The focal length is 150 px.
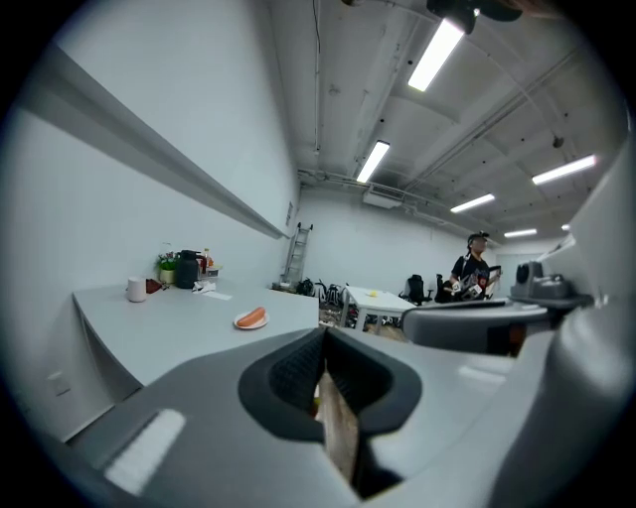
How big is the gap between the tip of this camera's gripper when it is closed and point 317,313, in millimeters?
751

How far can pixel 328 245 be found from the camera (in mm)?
4018

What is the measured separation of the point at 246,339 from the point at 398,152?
357.9 cm

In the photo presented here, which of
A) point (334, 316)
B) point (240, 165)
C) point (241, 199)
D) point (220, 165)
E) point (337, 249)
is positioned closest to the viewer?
point (220, 165)

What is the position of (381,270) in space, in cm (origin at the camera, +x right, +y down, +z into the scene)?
(167.9, 47.1, 403.1)

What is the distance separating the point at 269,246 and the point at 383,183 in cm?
332.5

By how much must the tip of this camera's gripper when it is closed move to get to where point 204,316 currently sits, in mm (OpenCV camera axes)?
(-472, 195, 371)

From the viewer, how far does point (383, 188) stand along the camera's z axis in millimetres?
3352

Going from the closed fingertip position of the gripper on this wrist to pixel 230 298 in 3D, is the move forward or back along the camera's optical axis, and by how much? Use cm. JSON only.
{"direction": "forward", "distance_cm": 62.7}

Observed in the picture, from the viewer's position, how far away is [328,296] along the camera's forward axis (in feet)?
11.025

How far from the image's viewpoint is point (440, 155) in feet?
7.090

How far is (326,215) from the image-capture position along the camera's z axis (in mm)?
4082

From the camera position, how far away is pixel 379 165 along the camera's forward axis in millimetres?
3007

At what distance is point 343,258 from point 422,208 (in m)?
2.795

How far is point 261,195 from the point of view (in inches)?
67.29

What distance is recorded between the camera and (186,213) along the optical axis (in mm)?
807

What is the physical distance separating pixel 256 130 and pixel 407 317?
5.919 ft

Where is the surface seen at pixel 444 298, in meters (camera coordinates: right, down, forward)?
(3.302, 1.196, 3.264)

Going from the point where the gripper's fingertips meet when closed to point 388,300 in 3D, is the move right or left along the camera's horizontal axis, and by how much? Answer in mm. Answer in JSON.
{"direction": "right", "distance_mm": 644}

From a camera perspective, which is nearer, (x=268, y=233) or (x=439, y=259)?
(x=268, y=233)

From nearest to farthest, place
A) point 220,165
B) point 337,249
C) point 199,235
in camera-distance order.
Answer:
point 220,165 < point 199,235 < point 337,249

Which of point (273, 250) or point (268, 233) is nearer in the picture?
point (268, 233)

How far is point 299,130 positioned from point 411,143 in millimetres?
2037

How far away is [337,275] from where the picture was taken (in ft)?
13.010

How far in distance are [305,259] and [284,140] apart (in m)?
2.767

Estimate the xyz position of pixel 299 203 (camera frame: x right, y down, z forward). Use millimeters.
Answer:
(-609, -1407, 4076)

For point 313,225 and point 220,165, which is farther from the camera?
point 313,225
